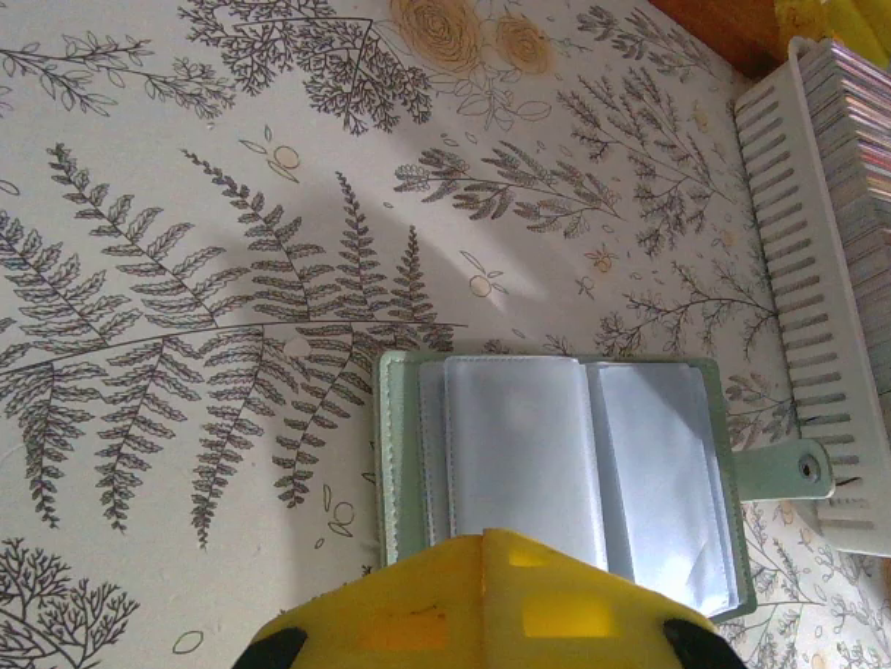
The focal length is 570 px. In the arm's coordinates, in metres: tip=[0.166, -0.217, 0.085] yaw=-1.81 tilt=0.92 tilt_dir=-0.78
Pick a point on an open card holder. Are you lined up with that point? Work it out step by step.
Open card holder: at (565, 469)
Going straight down, the gripper lands at: (331, 549)
Error right in the image ~ 0.068 m
Error up in the image ~ 0.023 m
Image right, in the arm's axes = (cos(yaw), sin(yaw)) = (cos(-1.81), sin(-1.81)) = (-0.237, -0.972)
Image up, in the arm's axes = (-sin(yaw), cos(yaw)) = (0.972, -0.237)
Move = error right * image right + error up * image up = 0.068 * (-0.237, -0.972) + 0.023 * (0.972, -0.237) = (0.006, -0.072) m
New position = tip + move = (0.166, -0.217) + (0.006, -0.072) = (0.172, -0.289) m
Length of the move = sqrt(0.006**2 + (-0.072)**2) = 0.072 m
Lined up (within 0.02 m)? 0.072 >= 0.02, so no
